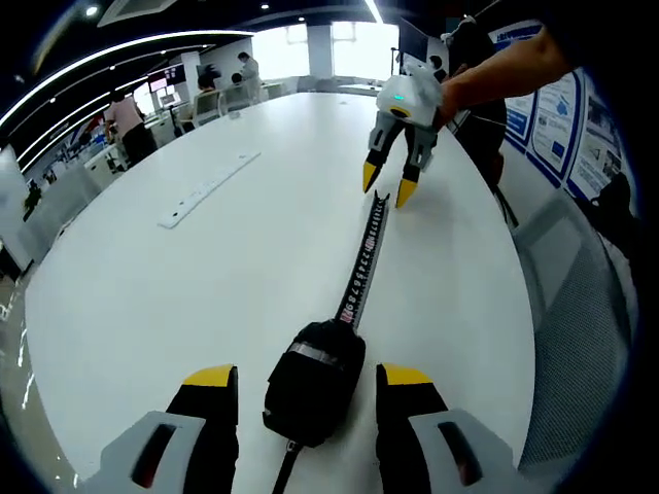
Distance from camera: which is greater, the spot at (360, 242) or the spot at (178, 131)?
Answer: spot at (178, 131)
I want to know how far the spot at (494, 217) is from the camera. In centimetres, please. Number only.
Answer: 33
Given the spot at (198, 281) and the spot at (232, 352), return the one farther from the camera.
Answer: spot at (198, 281)
